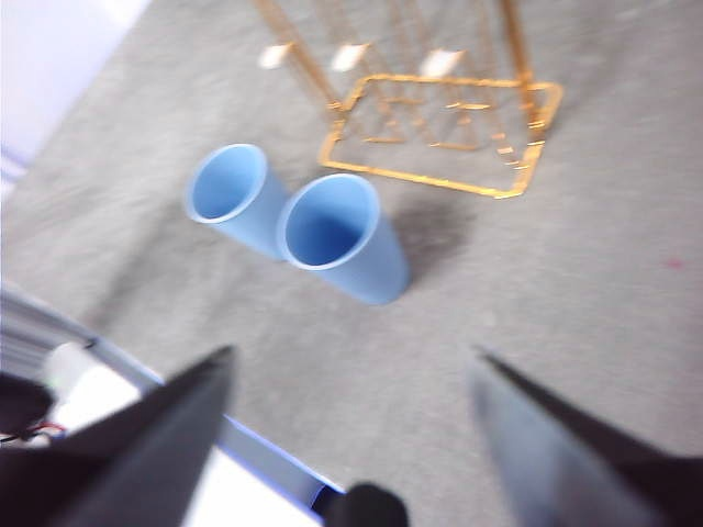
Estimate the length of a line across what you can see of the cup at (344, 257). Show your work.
Actual size ≈ 11.2 cm
Opposite edges: (310, 184), (366, 302)
Size in the image = √((366 − 310)² + (302 − 184)²) = 131 px
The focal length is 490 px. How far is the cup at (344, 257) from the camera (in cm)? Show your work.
Distance from the camera = focal length × actual size ÷ size in the image = 490 × 11.2 ÷ 131 = 41.9 cm
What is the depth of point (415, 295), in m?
0.435
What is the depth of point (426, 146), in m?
0.502
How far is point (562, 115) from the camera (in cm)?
45.3
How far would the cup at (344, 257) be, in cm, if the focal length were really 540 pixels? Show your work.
Distance from the camera = focal length × actual size ÷ size in the image = 540 × 11.2 ÷ 131 = 46.2 cm
